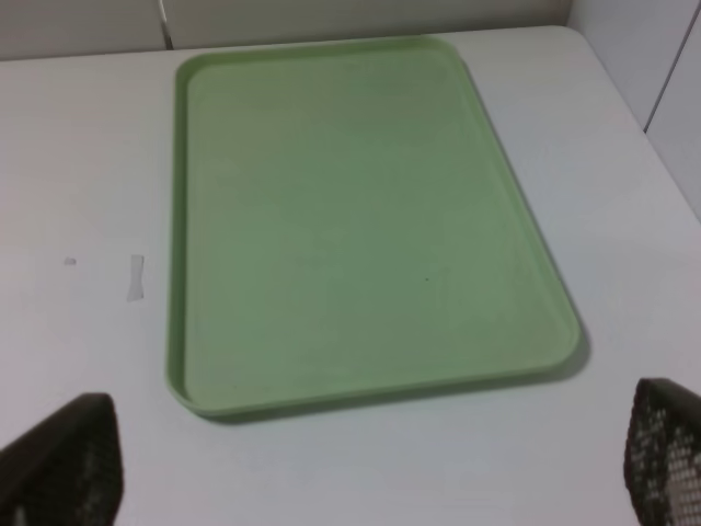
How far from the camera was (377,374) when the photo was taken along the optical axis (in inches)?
16.30

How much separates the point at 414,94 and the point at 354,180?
11.9 cm

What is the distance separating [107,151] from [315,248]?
199 millimetres

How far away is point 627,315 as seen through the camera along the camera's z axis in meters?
0.443

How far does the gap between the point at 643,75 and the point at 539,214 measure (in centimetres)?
16.1

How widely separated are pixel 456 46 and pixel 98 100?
0.328 meters

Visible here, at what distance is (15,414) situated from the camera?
39.8 centimetres

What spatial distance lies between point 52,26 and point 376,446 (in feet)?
1.529

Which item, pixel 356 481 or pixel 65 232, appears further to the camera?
pixel 65 232

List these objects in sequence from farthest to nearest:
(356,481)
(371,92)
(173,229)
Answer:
(371,92) > (173,229) > (356,481)

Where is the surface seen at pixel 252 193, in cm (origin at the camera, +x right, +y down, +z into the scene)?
(-7.8, -5.4, 51.3)

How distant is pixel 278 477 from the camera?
14.72 inches

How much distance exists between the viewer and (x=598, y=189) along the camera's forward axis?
0.516 meters

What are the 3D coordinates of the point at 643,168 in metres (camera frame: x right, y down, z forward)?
(0.228, -0.075, 0.530)

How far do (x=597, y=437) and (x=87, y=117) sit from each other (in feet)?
1.524

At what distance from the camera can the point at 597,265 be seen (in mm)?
469

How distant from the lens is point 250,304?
0.448 meters

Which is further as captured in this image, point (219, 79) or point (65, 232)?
point (219, 79)

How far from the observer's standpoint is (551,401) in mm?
403

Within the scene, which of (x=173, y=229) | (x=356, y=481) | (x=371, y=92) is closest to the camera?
(x=356, y=481)

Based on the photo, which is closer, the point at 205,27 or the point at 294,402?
the point at 294,402

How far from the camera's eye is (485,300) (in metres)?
0.449

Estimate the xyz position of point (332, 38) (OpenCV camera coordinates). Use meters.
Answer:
(-0.020, -0.213, 0.636)
